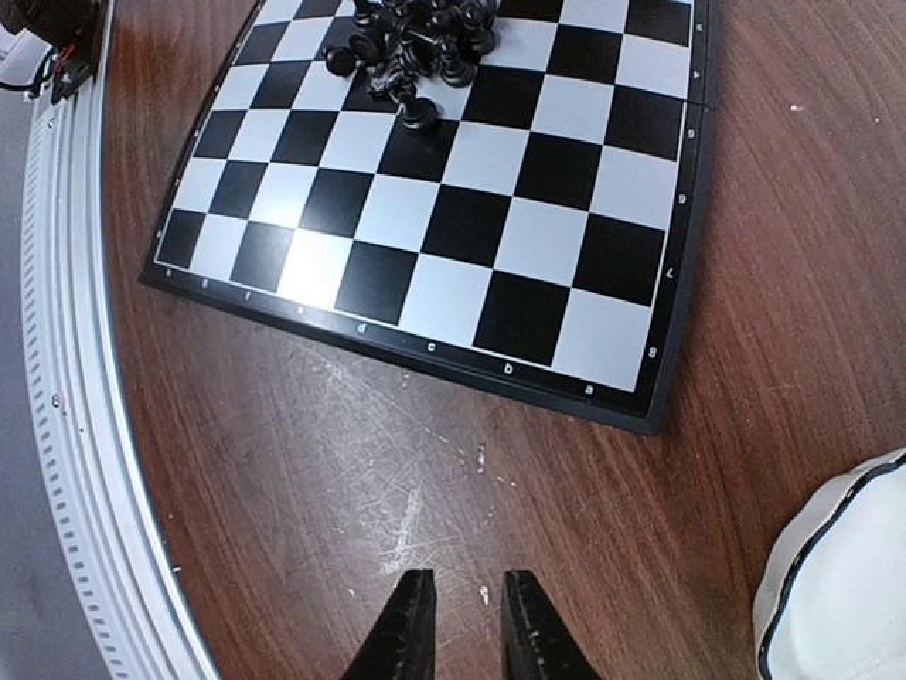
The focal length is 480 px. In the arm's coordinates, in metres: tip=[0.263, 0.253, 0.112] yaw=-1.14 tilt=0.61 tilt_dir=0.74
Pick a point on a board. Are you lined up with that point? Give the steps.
Board: at (504, 251)
Where the gripper would land, going straight down: (519, 505)
Offset right in the image ≈ 0.000 m
Offset up in the image ≈ 0.102 m
Image right, in the arm's axes = (cos(yaw), sin(yaw)) = (cos(-1.14), sin(-1.14)) = (0.418, -0.909)
Image up, in the arm's axes = (-sin(yaw), cos(yaw)) = (0.909, 0.418)
Move = offset right × image right + offset up × image up = 0.000 × (0.418, -0.909) + 0.102 × (0.909, 0.418) = (0.093, 0.043) m
New position = tip + move = (0.263, 0.253) + (0.093, 0.043) = (0.356, 0.296) m
Length of the move = √(0.093² + 0.043²) = 0.102 m
Lined up (within 0.02 m)? 0.102 ≥ 0.02, so no
